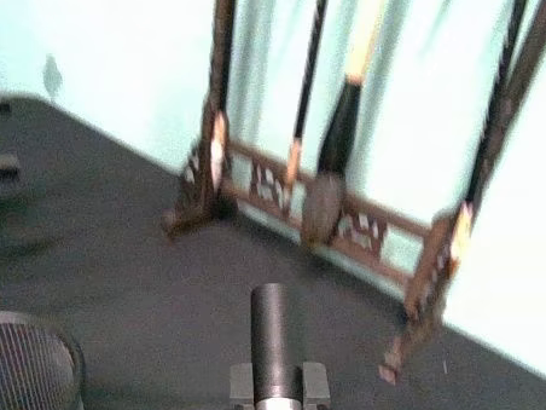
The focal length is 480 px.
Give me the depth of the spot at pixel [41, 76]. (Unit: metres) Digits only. 0.798
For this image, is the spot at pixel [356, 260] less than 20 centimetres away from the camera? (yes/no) no
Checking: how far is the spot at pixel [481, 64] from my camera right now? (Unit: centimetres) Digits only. 35.1
